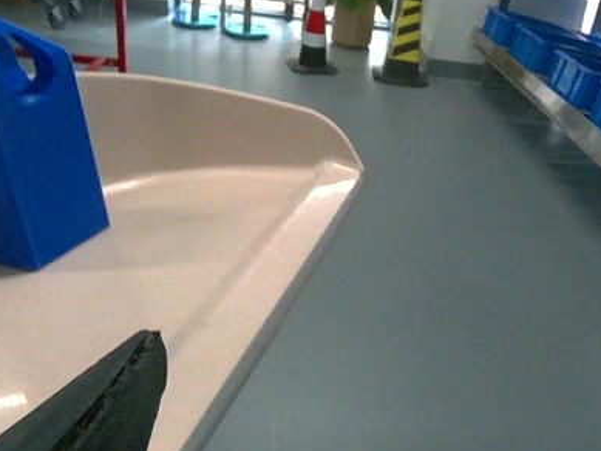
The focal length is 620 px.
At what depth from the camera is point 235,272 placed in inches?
8.95

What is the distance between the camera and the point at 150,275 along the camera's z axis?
249mm

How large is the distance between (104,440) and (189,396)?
9.9 centimetres

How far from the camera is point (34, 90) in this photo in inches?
9.50

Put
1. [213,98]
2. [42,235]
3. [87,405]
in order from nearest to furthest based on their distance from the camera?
1. [87,405]
2. [42,235]
3. [213,98]

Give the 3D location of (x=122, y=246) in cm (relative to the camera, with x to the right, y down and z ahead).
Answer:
(-7.4, 0.9, 26.6)

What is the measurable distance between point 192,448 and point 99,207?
0.451ft

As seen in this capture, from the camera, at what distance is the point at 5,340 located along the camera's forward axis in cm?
21.7

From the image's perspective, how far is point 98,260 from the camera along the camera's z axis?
258 millimetres

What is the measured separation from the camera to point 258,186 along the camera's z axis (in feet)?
0.989

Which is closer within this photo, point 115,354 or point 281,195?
point 115,354

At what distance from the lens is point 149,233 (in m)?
0.273

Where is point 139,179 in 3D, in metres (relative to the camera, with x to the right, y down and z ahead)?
(-0.079, -0.023, 0.310)

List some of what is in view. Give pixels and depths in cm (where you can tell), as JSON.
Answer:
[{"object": "tray floor", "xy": [200, 232], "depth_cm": 27.3}, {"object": "striped cone", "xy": [314, 22]}]

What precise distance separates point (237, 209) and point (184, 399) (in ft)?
0.407

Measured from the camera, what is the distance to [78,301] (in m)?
0.235

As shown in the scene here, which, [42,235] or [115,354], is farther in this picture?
[42,235]

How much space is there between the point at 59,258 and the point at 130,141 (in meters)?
0.077
